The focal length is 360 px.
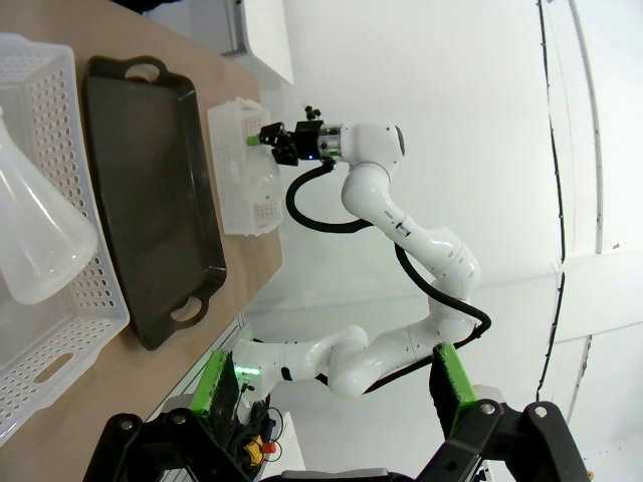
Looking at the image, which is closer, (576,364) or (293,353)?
(293,353)

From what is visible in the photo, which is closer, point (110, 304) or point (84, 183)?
point (84, 183)

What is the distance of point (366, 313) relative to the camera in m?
1.76

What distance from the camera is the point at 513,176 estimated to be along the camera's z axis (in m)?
1.49

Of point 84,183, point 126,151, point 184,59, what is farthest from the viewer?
point 184,59

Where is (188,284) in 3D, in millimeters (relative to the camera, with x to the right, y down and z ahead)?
(-229, 68, 598)

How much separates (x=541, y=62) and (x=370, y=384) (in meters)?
1.58

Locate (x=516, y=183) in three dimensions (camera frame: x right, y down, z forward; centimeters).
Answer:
(90.2, -28.7, 149.2)

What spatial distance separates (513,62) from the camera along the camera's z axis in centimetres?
136.9

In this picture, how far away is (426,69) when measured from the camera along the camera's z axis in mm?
1464

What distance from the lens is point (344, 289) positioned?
1756mm

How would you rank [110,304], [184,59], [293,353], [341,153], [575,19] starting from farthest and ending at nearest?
[575,19]
[293,353]
[341,153]
[184,59]
[110,304]

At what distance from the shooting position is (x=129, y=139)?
1.490 ft

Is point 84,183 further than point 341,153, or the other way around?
point 341,153

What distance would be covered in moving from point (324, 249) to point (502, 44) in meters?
1.32

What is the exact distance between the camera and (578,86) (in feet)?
4.29

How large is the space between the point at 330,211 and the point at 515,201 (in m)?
0.88

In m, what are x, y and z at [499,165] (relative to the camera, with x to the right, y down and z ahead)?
(0.815, -0.366, 1.493)

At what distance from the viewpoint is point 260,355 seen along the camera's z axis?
100.2 centimetres

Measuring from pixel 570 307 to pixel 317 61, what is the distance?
1749 mm

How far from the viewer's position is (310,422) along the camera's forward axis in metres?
1.95

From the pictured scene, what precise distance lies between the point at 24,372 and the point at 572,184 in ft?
6.32

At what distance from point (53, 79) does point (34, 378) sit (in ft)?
0.91
